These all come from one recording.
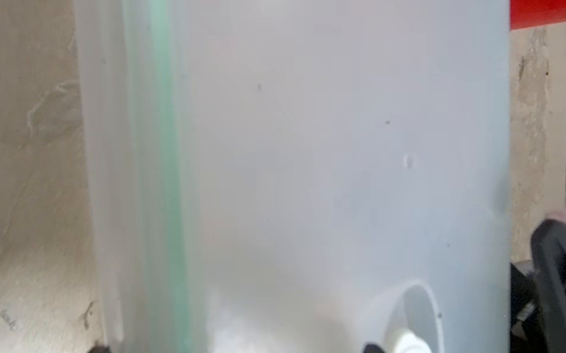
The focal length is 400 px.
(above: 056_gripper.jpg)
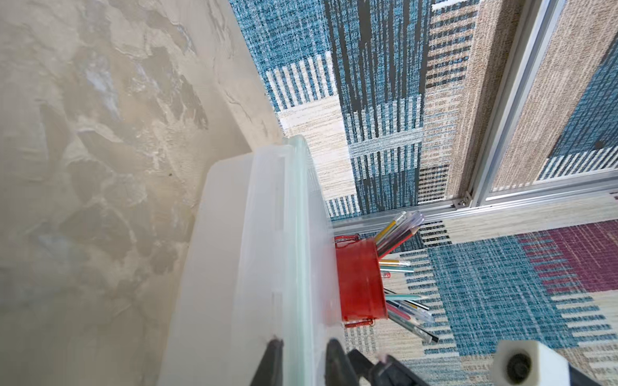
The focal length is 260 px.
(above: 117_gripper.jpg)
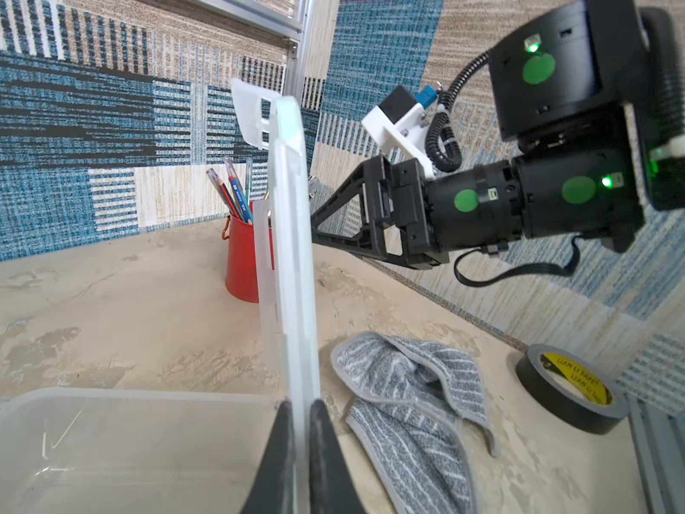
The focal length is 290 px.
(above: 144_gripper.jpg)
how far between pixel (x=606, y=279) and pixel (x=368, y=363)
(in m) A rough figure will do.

About 0.37 metres.

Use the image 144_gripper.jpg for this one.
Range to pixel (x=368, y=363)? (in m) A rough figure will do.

About 0.33 metres.

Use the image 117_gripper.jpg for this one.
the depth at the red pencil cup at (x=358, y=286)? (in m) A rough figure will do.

About 0.29 metres.

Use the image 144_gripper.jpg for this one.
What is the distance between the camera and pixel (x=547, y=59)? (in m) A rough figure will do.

About 0.19 metres.

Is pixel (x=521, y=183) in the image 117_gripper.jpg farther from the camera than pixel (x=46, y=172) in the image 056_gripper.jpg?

Yes.

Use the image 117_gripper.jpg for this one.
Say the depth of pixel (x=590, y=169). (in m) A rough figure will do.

About 0.59 metres.

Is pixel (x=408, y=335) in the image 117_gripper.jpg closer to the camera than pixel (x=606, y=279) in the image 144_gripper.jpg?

No.

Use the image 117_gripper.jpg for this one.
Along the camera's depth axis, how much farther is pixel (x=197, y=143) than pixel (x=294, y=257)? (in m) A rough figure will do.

About 0.08 metres.

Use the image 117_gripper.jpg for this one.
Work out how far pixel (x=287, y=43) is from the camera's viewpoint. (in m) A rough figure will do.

About 0.39 metres.

